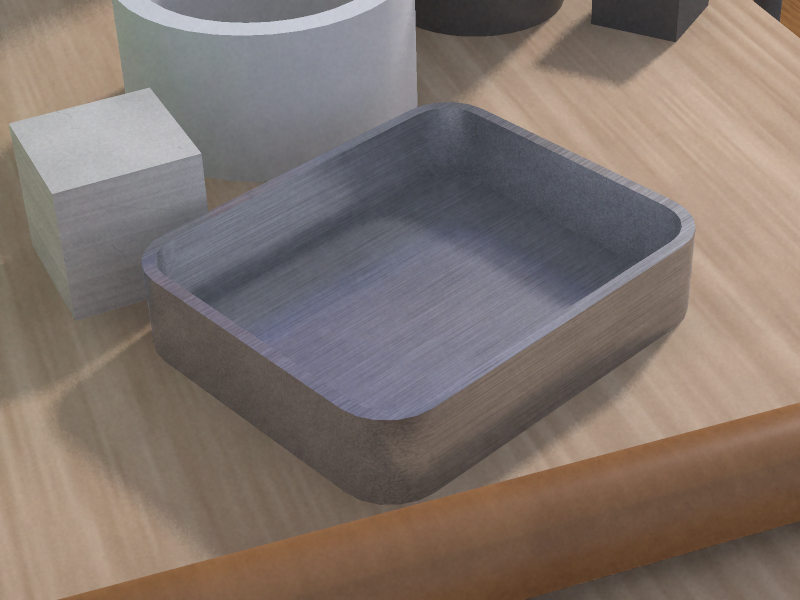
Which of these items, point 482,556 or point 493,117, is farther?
point 493,117

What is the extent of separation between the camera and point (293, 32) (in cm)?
45.2

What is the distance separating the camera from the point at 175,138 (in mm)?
424

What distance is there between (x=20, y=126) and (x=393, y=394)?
12.6 cm

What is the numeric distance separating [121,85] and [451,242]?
0.473 ft

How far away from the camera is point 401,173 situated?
465 millimetres

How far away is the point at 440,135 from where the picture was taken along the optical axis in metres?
0.467

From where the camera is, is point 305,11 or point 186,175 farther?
point 305,11

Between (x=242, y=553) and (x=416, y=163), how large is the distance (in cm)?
17.3

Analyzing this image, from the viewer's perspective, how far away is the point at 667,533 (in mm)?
336

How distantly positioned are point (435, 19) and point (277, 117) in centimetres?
10.4

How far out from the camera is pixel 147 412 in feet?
1.301

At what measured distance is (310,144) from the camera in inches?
18.69

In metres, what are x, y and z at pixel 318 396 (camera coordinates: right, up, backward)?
(-0.018, -0.021, -0.362)

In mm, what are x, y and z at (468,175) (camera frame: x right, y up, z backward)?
(20, 36, -472)

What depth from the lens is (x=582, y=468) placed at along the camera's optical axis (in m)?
0.339

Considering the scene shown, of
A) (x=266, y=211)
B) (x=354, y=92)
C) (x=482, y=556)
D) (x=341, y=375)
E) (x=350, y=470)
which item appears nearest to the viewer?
(x=482, y=556)

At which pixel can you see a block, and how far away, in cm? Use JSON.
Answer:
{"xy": [105, 193], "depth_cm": 41.1}
